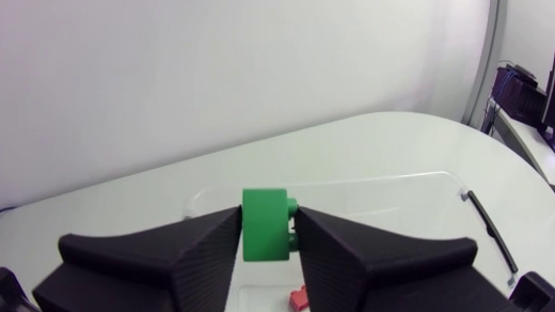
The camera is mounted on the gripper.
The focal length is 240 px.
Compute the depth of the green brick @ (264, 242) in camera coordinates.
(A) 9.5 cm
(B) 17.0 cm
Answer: (A) 9.5 cm
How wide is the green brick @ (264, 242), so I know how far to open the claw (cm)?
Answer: 2.0 cm.
